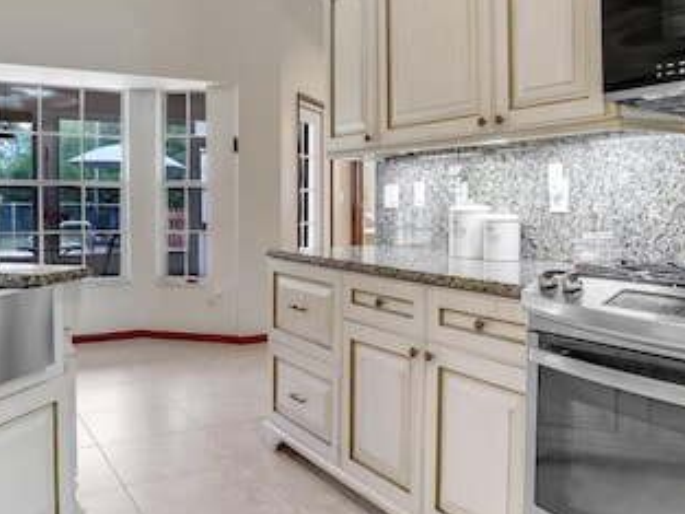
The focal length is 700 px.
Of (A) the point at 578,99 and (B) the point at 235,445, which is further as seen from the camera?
(B) the point at 235,445

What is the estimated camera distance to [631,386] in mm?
1542

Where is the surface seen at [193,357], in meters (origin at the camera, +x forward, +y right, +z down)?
(5.05, -1.05, 0.69)

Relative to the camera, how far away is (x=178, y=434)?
3.50 metres

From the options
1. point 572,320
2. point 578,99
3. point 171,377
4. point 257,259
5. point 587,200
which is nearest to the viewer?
point 572,320

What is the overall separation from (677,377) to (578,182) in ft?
3.73

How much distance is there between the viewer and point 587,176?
245cm

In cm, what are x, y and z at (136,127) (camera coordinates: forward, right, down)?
(545, -163, -103)

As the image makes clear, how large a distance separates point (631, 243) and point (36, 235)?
4.40 metres

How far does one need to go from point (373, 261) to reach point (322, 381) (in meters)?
0.58

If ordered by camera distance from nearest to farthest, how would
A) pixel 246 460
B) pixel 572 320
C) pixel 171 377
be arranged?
pixel 572 320 → pixel 246 460 → pixel 171 377

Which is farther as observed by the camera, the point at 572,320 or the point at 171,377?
the point at 171,377

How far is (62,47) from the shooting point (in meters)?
4.61

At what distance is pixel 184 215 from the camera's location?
219 inches

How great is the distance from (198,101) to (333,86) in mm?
2499

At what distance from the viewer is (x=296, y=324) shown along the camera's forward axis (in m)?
3.01

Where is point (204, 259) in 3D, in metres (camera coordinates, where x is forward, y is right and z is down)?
(5.53, -1.08, 0.00)

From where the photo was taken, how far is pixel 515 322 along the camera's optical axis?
1.94 m

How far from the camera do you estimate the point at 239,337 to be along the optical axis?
17.9 ft

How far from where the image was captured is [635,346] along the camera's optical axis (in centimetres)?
153

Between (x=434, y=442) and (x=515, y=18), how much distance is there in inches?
54.3

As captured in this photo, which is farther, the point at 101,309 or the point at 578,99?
the point at 101,309

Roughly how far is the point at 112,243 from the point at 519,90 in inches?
160
